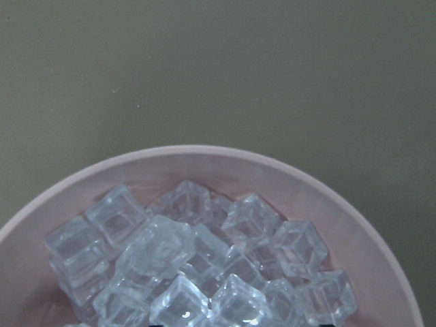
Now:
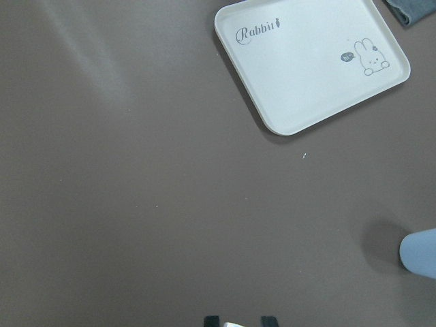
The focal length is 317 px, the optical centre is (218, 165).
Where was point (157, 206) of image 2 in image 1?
out of view
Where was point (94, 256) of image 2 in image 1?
out of view
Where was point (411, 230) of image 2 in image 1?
out of view
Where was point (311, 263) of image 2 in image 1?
out of view
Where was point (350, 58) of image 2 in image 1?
out of view
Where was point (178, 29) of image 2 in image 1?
out of view
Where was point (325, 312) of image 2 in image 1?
out of view
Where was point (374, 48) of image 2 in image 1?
out of view
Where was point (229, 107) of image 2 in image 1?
out of view
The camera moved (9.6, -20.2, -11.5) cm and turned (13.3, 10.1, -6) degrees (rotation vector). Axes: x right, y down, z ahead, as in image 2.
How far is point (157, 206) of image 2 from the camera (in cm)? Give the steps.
In image 1: out of view, so can't triangulate
Depth by eye ≈ 39.7 cm
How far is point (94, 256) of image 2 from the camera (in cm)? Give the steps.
In image 1: out of view, so can't triangulate
Depth by eye ≈ 36.6 cm
